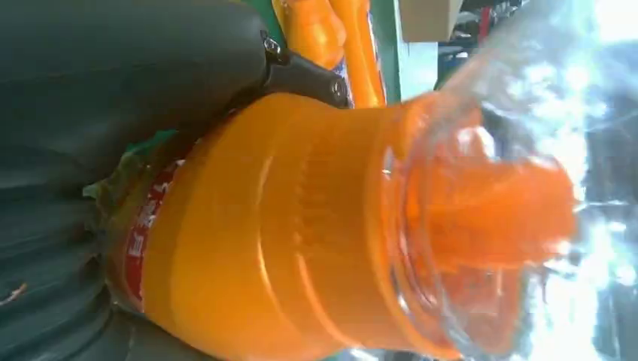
Q: From the spot at (312, 43), how far is the spot at (413, 89)?
Options: 38 centimetres | 76 centimetres
A: 76 centimetres
